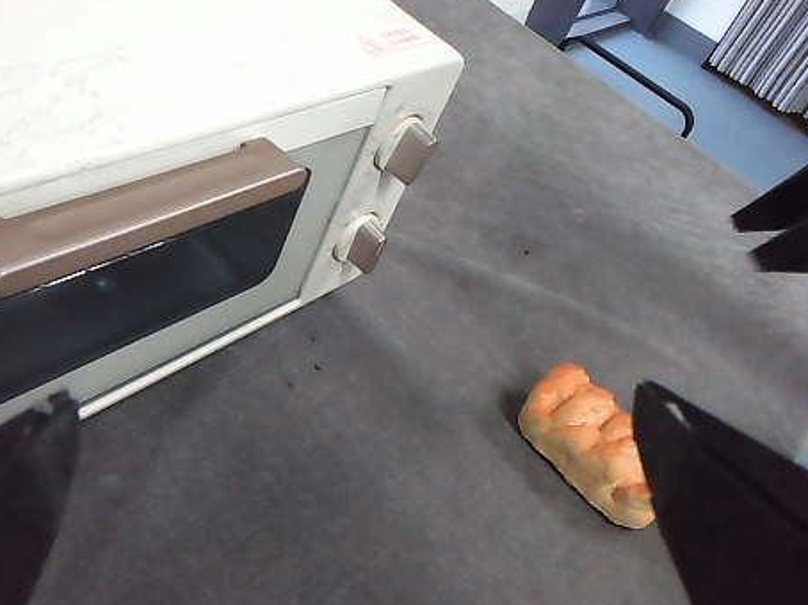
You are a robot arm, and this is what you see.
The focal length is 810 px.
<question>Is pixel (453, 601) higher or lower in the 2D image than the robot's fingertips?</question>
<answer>Lower.</answer>
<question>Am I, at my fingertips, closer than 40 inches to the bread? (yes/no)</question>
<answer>Yes.</answer>
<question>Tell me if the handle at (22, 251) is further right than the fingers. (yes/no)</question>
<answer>No.</answer>
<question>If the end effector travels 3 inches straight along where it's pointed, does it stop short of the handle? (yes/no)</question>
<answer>Yes.</answer>
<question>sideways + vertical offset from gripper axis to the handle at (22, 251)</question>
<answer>Left: 4.2 inches, then down: 1.2 inches.</answer>
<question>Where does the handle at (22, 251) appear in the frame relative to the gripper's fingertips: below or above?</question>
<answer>Above.</answer>
